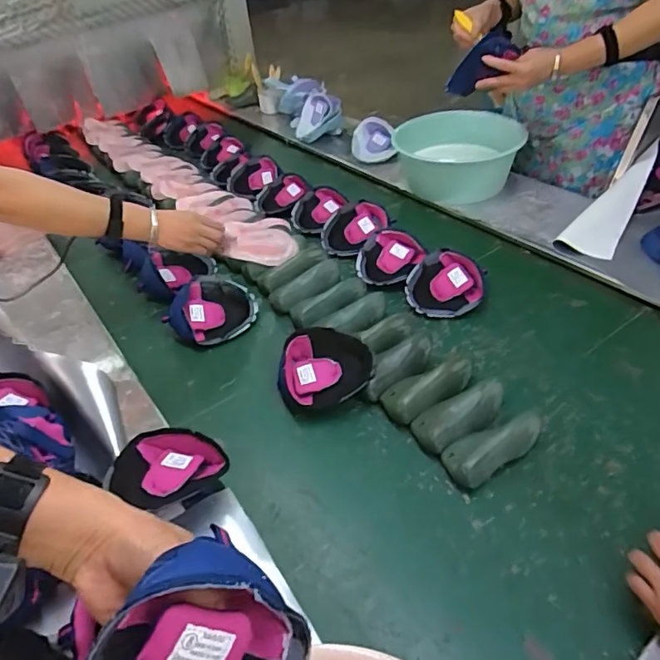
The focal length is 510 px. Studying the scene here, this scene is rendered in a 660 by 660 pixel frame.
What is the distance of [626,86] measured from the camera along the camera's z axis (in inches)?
44.29

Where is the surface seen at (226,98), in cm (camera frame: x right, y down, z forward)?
(-42.9, -96.0, 213.6)

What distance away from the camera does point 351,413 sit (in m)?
0.808

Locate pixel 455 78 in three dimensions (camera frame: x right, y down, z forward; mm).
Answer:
(265, -533, 1092)

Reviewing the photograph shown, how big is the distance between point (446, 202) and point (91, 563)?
1.133m

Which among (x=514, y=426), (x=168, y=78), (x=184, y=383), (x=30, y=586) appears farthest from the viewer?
(x=168, y=78)

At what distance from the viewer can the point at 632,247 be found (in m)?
1.040

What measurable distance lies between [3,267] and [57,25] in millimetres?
989

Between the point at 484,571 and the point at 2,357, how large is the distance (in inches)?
35.65

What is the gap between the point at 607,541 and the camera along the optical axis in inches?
24.30

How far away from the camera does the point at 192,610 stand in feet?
0.978

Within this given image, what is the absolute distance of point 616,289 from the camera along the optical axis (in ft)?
3.222

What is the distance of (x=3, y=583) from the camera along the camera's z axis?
299mm

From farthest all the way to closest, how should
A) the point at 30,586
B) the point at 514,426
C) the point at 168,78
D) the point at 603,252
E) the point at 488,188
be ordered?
the point at 168,78 → the point at 488,188 → the point at 603,252 → the point at 514,426 → the point at 30,586

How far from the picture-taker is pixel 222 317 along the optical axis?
992 millimetres

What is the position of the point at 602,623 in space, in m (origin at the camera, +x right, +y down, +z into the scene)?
(0.290, 0.312, 0.549)

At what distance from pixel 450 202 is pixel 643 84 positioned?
0.467 meters

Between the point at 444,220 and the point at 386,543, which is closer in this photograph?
the point at 386,543

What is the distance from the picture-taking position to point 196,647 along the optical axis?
11.61 inches

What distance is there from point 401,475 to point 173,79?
6.600ft

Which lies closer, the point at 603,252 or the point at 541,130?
the point at 603,252

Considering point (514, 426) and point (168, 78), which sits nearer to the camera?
point (514, 426)

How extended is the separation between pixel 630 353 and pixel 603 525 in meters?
0.349
